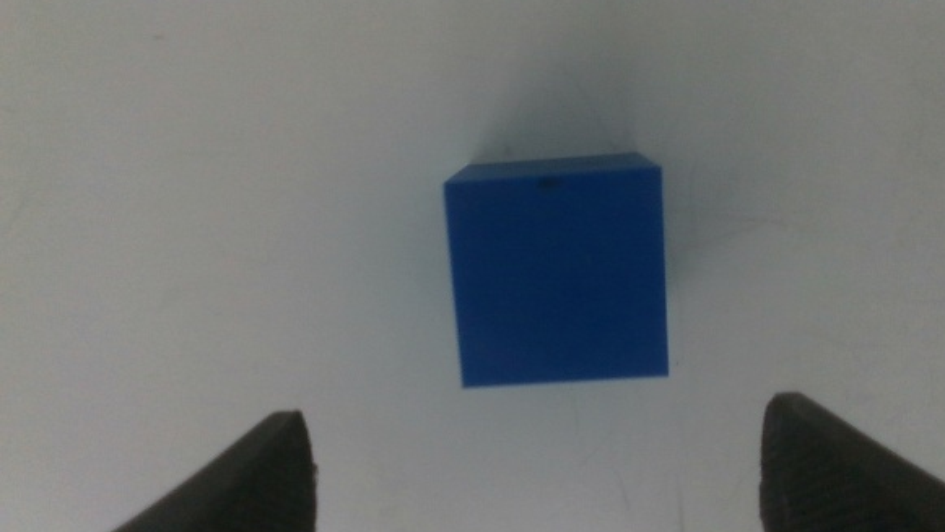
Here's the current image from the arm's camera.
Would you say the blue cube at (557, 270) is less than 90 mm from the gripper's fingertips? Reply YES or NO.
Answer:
YES
